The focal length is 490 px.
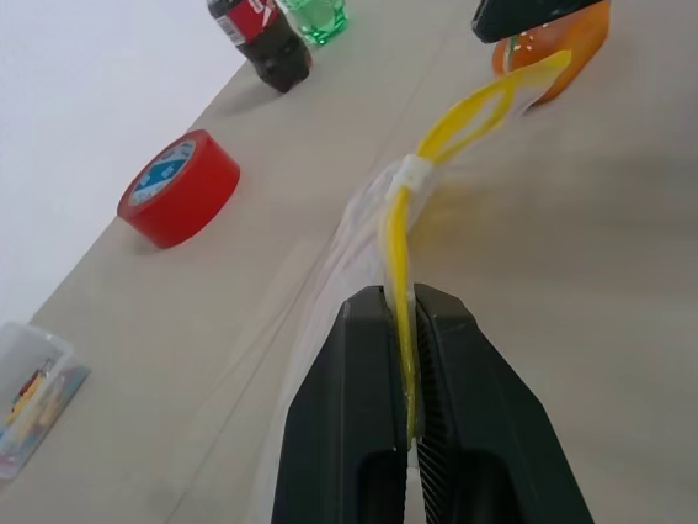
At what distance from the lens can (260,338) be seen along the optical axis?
28.0cm

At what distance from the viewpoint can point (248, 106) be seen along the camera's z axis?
581 mm

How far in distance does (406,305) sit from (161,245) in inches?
16.11

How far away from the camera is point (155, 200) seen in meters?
0.408

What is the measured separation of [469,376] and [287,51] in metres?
0.505

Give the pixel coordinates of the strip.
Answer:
(457, 123)

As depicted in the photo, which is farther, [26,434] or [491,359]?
[26,434]

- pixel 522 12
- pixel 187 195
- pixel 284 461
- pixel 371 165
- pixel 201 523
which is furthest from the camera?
pixel 187 195

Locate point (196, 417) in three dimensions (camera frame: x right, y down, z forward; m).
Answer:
(-0.085, 0.086, 0.269)

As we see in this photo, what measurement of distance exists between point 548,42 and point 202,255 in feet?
0.963

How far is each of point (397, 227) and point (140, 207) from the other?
0.376 metres

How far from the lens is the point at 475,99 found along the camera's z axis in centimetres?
13.7

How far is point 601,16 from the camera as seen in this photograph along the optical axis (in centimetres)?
25.1

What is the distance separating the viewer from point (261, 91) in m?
0.586

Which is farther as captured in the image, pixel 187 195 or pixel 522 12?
pixel 187 195

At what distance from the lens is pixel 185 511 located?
0.228 meters

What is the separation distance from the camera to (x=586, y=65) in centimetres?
25.8

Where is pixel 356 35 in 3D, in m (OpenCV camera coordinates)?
(0.008, -0.244, 0.517)
